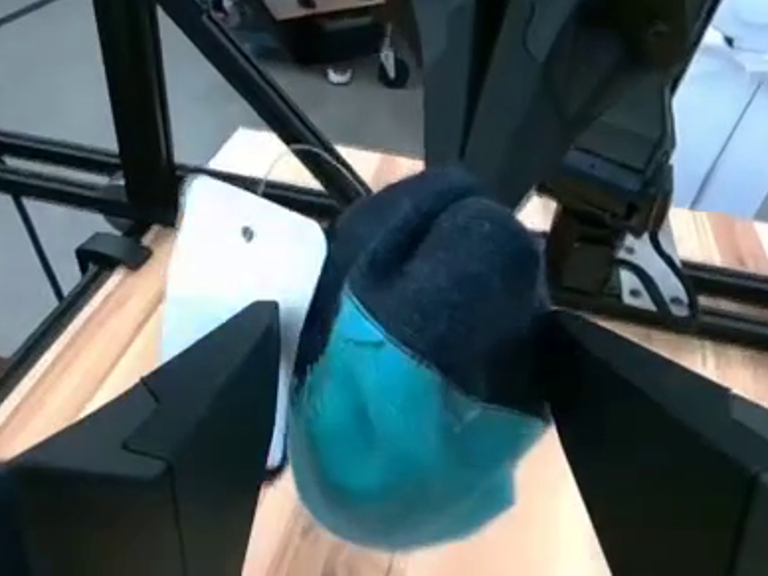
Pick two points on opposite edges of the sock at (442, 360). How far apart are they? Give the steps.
Physical span ~ 3.6 cm
Opposite edges: (299, 358), (530, 362)
Apparent span = sqrt((530 - 299)**2 + (362 - 358)**2) = 231 px
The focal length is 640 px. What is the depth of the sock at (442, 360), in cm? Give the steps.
Distance = focal length * physical span / apparent span = 640 * 3.6 / 231 = 10.0 cm
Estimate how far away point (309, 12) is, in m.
0.209
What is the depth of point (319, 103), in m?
2.307
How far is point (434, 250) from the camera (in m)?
0.098
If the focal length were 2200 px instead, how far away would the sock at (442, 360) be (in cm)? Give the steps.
Distance = focal length * physical span / apparent span = 2200 * 3.6 / 231 = 34.3 cm
